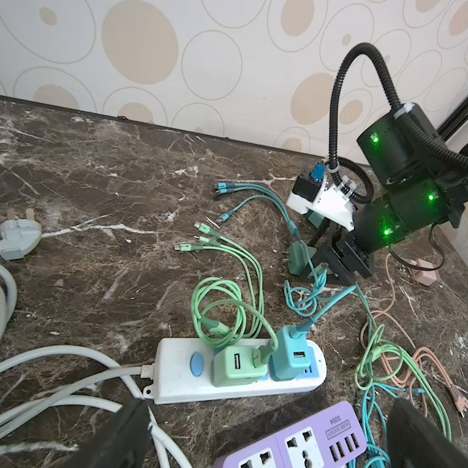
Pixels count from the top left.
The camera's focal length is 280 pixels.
the teal plug seen at (289, 359) offset from gripper (L/R) = right: 2.3 centimeters
the teal plug seen at (289, 359) distance from viewpoint = 27.0 centimeters
approach-axis distance from the jaw tips to the white power strip seen at (176, 385) = 11.9 centimeters
the white power strip seen at (176, 385) side-to-side offset from the gripper axis = left: 8.0 centimeters
